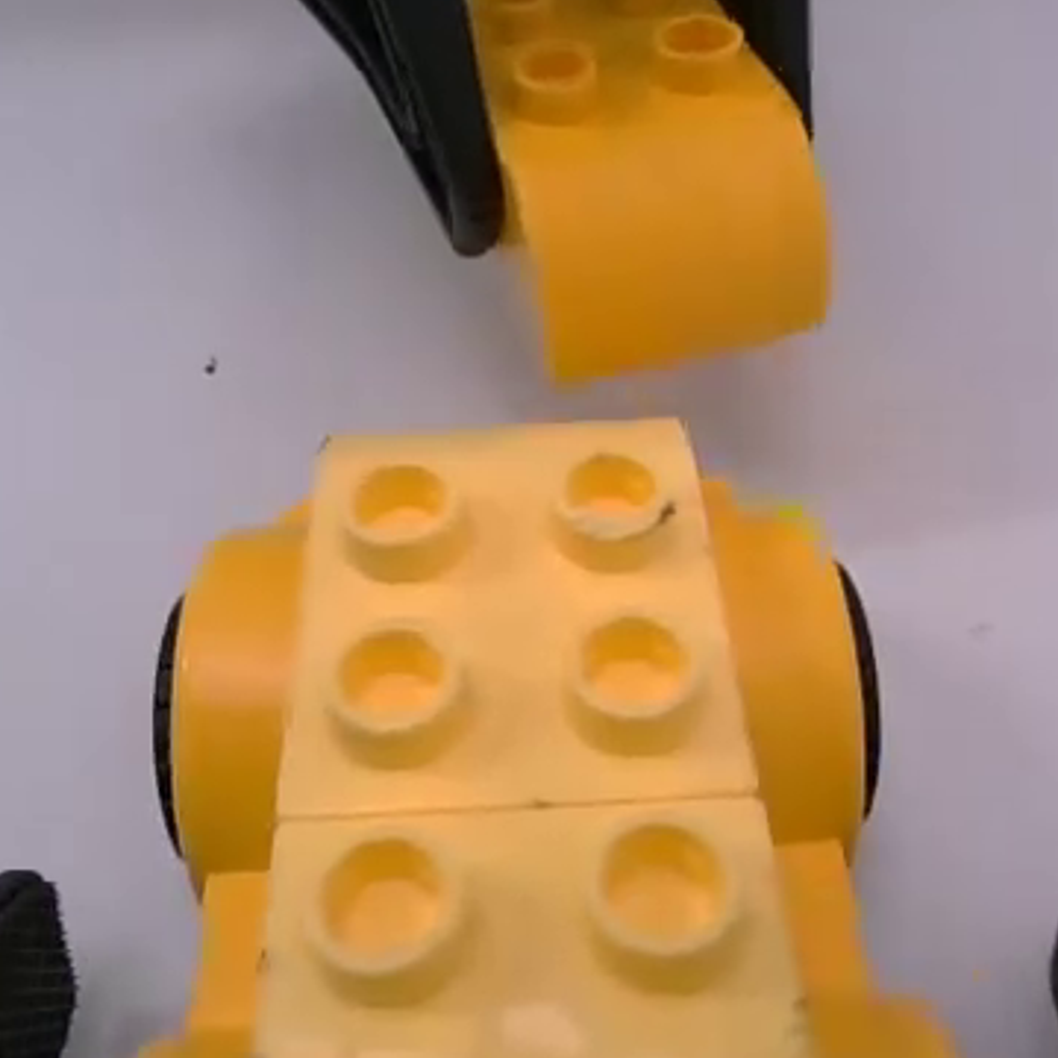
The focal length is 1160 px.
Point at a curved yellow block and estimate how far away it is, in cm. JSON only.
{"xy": [662, 227], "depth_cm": 11.9}
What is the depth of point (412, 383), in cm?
16.3
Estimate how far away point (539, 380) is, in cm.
16.3
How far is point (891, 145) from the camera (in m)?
0.205
